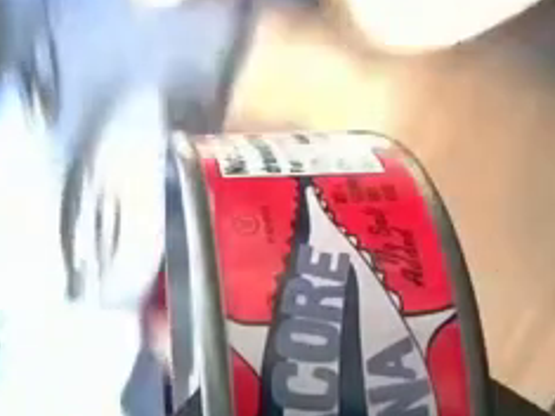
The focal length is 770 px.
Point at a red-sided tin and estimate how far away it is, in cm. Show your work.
Location: (343, 365)
Opposite edges: (206, 414), (486, 391)
Apparent span = √((486 - 206)² + (414 - 391)²) = 281 px
Physical span ≈ 3.3 cm
Distance from the camera = focal length × physical span / apparent span = 770 × 3.3 / 281 = 9.0 cm
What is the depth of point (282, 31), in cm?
32.4
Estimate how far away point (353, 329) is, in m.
0.09
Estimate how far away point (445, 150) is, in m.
0.25
